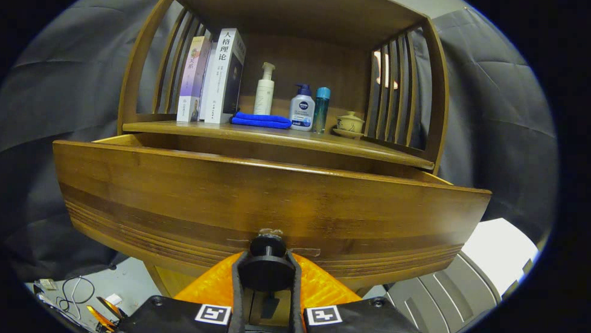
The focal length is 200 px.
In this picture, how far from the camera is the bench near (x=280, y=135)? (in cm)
It's roughly 26.6 cm from the lens.
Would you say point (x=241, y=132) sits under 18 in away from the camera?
Yes
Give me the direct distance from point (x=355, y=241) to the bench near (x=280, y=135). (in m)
Estimated: 0.182 m.
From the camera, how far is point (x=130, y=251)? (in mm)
The depth is 131 mm.
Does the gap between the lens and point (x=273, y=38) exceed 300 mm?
Yes
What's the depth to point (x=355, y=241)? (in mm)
Depth: 147 mm.
